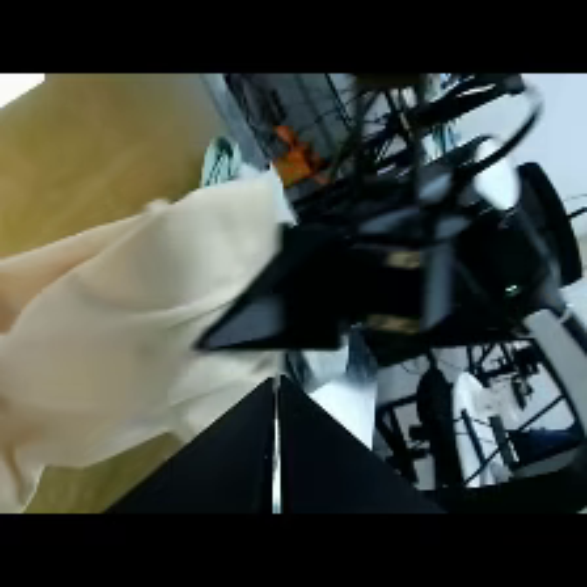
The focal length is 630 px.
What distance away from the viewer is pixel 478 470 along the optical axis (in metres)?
1.487

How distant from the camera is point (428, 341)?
63.58 inches

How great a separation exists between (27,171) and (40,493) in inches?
10.09

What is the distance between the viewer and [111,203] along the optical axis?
0.604m

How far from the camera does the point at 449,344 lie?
63.18 inches

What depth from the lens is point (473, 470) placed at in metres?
1.567

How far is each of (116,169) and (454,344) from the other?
118.1 centimetres

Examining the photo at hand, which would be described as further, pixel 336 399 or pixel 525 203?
pixel 525 203

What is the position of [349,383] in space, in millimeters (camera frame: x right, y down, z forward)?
(125, 132, 1034)

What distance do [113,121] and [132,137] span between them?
28mm

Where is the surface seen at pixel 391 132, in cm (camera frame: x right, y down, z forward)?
(46.2, -67.1, 246.2)

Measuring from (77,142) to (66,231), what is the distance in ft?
0.319

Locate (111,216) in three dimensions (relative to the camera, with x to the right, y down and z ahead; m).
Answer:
(-0.154, -0.083, 0.599)

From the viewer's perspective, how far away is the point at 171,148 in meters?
0.739

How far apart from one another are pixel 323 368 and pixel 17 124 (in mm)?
501

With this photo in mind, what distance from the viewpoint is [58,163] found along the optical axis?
556 mm

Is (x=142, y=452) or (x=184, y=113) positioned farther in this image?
(x=184, y=113)

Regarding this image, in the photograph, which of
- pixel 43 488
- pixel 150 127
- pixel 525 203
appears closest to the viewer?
pixel 43 488

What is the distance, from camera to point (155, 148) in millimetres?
703

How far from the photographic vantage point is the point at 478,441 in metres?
1.652

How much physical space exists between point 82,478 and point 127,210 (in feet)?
0.884

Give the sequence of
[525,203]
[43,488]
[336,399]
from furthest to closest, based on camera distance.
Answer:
1. [525,203]
2. [336,399]
3. [43,488]

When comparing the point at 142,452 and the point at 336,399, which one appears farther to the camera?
the point at 336,399
